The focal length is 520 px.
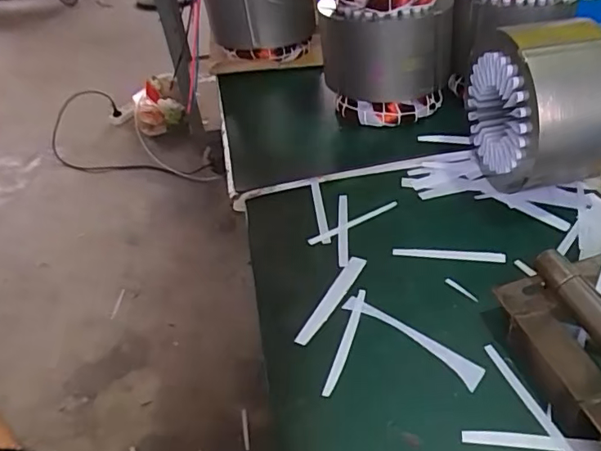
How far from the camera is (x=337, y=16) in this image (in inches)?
22.41

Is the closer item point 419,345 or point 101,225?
point 419,345

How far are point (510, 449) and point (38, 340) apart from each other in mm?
1451

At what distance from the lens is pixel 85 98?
261.3cm

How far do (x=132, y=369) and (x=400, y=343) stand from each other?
1.149 m

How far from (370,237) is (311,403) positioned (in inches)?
6.70

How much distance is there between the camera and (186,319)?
1.531 metres

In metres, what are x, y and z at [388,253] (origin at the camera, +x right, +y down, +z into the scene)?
(0.079, 0.025, 0.458)

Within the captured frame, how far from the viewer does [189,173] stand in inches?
80.52

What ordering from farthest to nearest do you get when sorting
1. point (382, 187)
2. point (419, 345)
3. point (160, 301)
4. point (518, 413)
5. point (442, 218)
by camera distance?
point (160, 301), point (382, 187), point (442, 218), point (419, 345), point (518, 413)

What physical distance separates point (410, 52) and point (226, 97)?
27.7 cm

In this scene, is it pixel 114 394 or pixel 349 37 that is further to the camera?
pixel 114 394

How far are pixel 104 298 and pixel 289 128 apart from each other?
1.166 metres

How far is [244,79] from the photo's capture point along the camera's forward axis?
761 millimetres

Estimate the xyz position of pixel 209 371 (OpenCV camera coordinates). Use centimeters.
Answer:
(-21.9, 36.4, 137.6)

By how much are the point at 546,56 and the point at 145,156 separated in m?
2.010

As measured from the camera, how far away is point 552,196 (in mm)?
489

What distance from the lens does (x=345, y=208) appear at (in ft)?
1.686

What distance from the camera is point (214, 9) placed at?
0.804 m

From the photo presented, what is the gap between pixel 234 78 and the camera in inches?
30.04

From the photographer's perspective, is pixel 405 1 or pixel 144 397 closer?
pixel 405 1

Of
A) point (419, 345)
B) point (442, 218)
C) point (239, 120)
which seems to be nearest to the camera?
point (419, 345)

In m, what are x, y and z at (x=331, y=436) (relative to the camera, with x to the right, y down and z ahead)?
(0.022, 0.137, 0.346)
